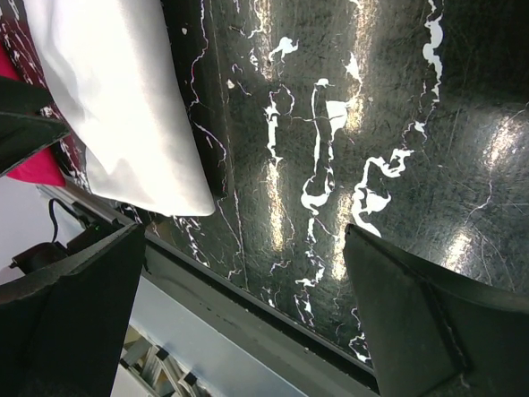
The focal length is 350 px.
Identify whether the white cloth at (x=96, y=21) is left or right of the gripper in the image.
The answer is left.
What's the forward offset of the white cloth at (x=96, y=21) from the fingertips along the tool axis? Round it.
Estimated 15 cm.
